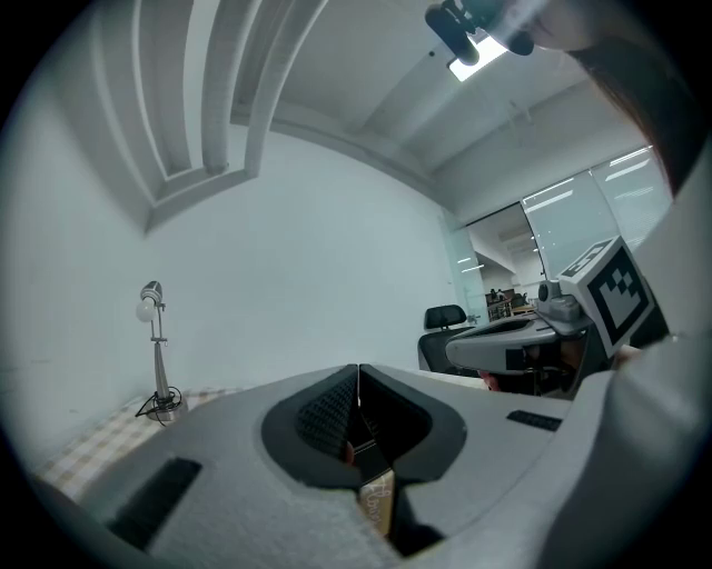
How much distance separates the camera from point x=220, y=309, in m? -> It's 0.604 m away.
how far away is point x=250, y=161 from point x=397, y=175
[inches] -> The distance is about 72.6 in.
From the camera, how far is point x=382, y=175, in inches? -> Estimated at 58.3 in.
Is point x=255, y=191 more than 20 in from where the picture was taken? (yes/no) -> Yes
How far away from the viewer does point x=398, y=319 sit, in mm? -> 1140 mm or so.
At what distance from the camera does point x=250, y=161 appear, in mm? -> Maybe 698 mm.
